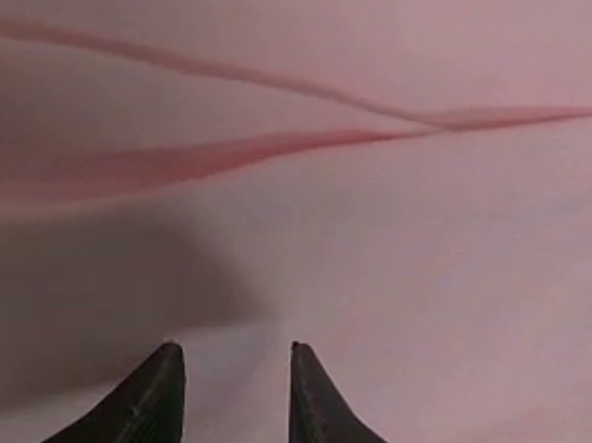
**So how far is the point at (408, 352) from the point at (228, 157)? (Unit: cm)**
Around 7.4 cm, point to point.

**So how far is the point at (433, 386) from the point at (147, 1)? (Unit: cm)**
Around 12.1 cm, point to point.

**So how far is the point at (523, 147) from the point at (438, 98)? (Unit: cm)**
Around 2.8 cm, point to point.

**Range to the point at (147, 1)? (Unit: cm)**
The camera is 12.4 cm from the point at (147, 1).

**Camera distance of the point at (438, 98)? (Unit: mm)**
163 mm or so.

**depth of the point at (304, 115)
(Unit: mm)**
Somewhere near 148 mm.

